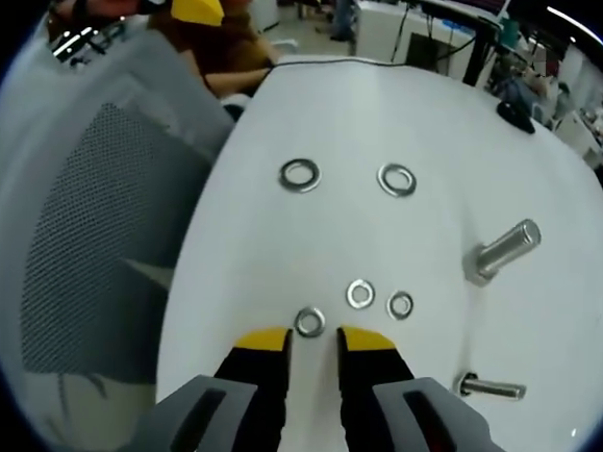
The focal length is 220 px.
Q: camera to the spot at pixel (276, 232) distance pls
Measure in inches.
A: Somewhere near 6.3 inches.
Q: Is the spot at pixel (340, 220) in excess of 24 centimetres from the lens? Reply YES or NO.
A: NO.
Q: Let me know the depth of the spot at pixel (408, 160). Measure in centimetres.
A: About 18.7 centimetres.
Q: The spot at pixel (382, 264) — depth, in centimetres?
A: I'd estimate 14.3 centimetres.
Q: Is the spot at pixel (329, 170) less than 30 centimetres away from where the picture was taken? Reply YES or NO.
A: YES.
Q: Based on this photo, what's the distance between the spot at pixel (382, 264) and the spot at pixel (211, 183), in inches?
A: About 6.3 inches, straight-line.
